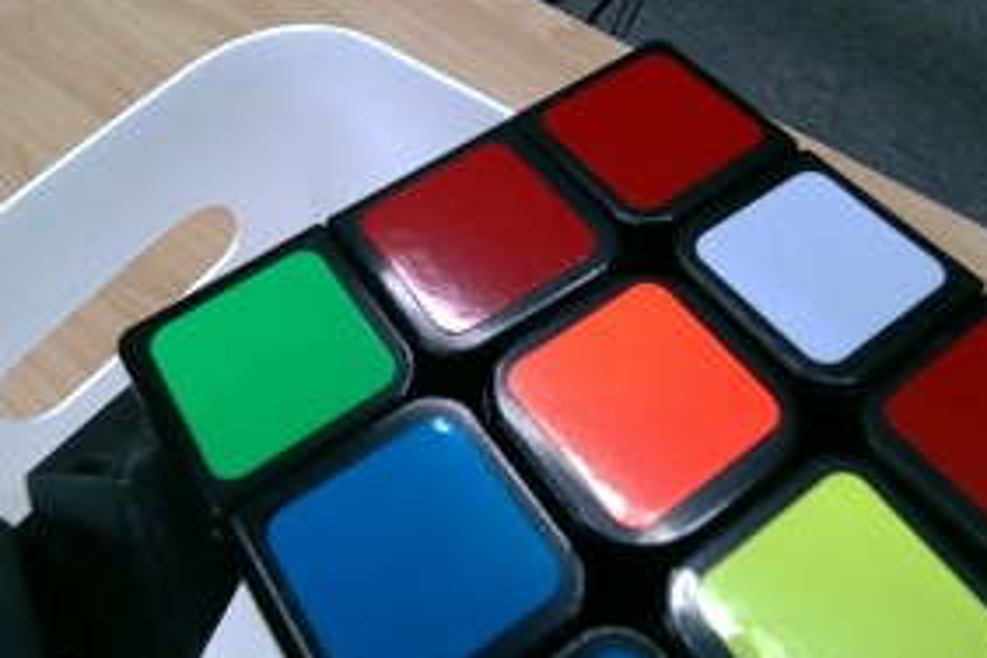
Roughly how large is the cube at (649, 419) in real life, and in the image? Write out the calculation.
True span ≈ 2.1 cm
Edges: (575, 321), (716, 508)
Span in pixels = √((716 − 575)² + (508 − 321)²) = 234 px
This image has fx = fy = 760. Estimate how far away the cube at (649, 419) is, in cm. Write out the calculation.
Distance from the camera = focal length × true span / span in pixels = 760 × 2.1 / 234 = 6.8 cm
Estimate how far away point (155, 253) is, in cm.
35.0
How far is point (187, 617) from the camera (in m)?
0.077
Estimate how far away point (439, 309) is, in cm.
7.5
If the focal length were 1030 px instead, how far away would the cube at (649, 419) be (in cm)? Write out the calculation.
Distance from the camera = focal length × true span / span in pixels = 1030 × 2.1 / 234 = 9.2 cm
